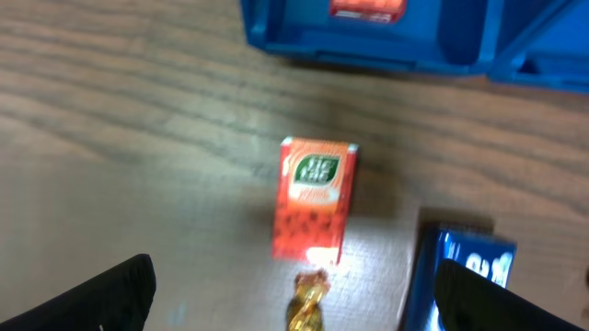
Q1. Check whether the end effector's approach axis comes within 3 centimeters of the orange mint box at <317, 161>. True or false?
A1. true

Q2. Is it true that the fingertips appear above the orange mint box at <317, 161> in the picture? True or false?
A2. false

